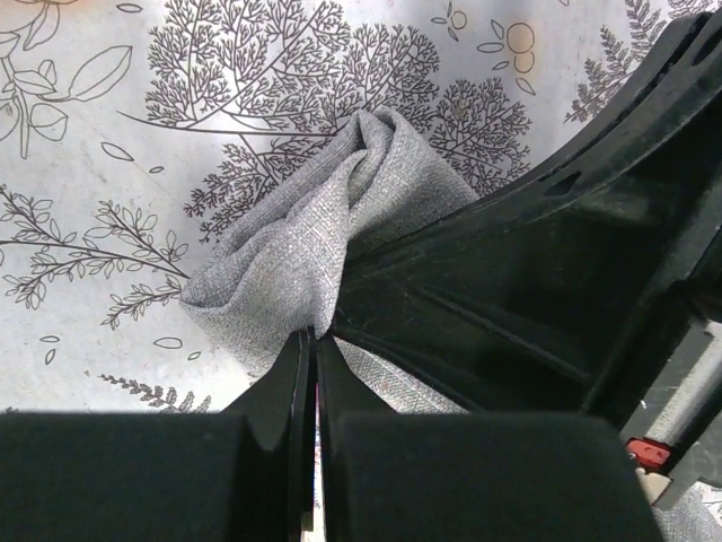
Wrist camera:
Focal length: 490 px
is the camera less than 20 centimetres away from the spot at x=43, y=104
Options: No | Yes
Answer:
Yes
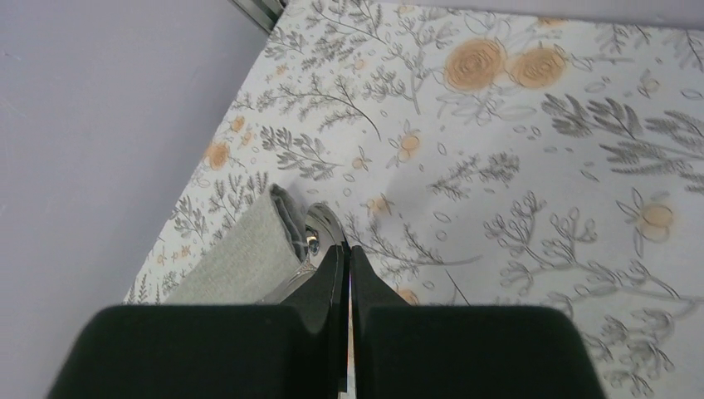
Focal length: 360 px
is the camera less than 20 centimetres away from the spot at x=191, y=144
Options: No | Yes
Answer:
No
